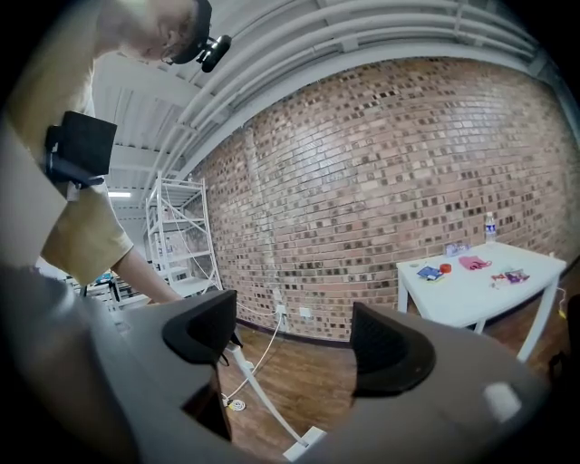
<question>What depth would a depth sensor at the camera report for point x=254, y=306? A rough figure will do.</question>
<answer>Looks like 1.4m.</answer>
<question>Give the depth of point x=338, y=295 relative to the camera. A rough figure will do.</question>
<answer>Approximately 0.9m.</answer>
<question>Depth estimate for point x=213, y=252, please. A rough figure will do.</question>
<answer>Roughly 1.6m from the viewpoint.</answer>
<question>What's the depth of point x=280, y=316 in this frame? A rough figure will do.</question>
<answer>Depth: 1.2m.</answer>
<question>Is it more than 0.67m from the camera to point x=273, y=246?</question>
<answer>Yes</answer>
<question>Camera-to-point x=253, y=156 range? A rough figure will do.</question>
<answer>I'd estimate 1.2m.</answer>
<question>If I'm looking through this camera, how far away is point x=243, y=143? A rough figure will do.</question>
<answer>Maybe 1.3m.</answer>
